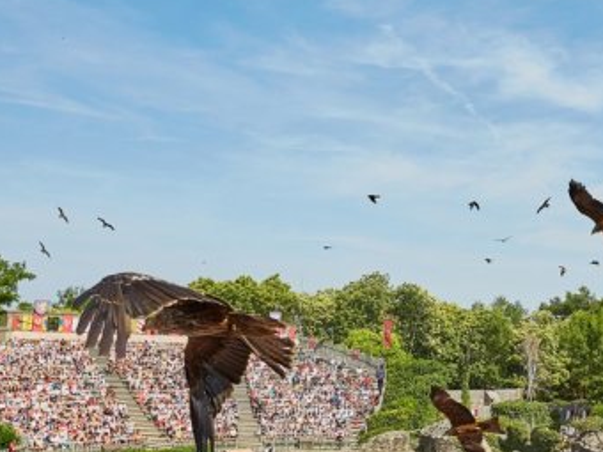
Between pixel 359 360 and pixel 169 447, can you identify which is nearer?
pixel 169 447

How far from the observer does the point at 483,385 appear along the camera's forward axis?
59397 millimetres

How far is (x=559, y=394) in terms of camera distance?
52.7 meters

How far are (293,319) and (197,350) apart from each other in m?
74.2

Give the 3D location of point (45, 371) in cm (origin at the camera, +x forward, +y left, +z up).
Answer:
(3985, 1210, -706)

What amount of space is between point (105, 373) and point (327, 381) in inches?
488

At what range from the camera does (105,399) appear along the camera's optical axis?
37.7 m

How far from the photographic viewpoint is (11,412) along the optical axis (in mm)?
34984

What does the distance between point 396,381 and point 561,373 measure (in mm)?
11610

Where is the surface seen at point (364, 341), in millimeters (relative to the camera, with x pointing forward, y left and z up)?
(62559, -5122, -9319)

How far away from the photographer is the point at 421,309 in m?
71.2

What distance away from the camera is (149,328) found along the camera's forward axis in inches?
138

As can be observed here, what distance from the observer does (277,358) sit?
3.92 metres

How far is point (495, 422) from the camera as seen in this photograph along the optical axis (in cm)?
629

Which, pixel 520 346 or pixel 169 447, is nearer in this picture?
pixel 169 447

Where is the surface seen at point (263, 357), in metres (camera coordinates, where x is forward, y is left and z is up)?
(3.92, 0.18, -0.65)

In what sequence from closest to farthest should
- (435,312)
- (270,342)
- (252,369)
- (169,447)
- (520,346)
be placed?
1. (270,342)
2. (169,447)
3. (252,369)
4. (520,346)
5. (435,312)

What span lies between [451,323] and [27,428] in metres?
42.3

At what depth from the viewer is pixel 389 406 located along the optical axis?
146 feet

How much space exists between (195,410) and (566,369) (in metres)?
51.7

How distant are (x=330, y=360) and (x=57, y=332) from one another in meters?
16.0

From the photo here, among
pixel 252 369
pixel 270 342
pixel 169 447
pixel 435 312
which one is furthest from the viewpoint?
pixel 435 312

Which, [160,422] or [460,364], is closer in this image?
[160,422]
